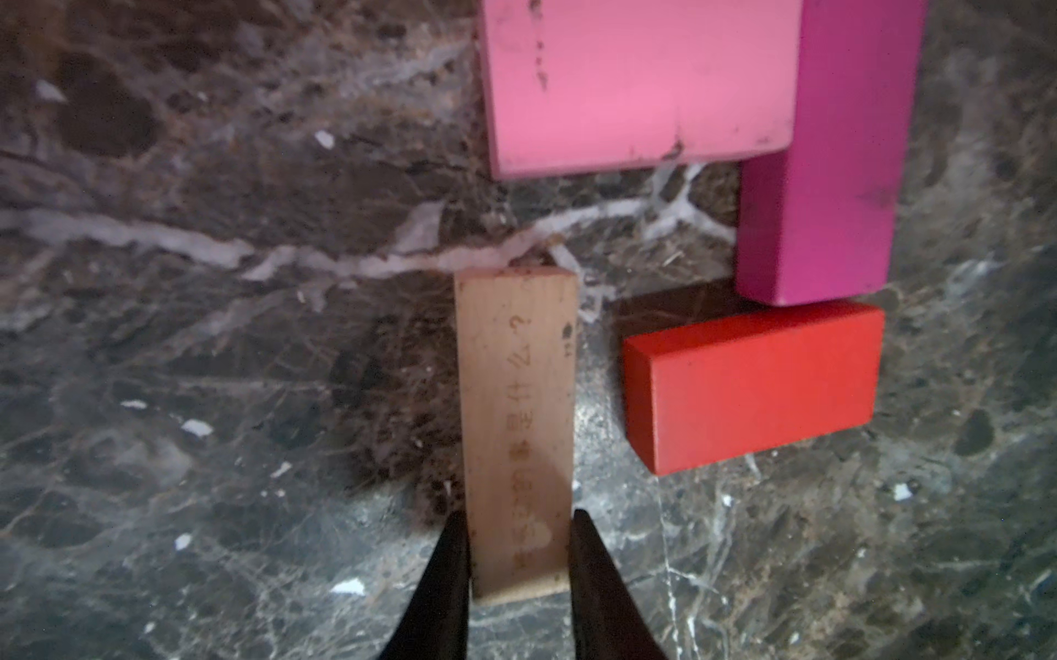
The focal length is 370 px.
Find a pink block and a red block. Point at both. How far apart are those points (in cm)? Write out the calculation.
Pink block: at (622, 83), depth: about 6.7 cm
Red block: at (735, 386), depth: about 8.6 cm
Difference across the image: about 6.3 cm
Depth difference = 8.6 - 6.7 = 1.9 cm
Straight-line distance = sqrt(difference across the image^2 + depth difference^2) = sqrt(6.3^2 + 1.9^2) = 6.6 cm
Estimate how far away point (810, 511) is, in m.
0.121
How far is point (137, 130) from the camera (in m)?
0.070
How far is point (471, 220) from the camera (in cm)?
8.3
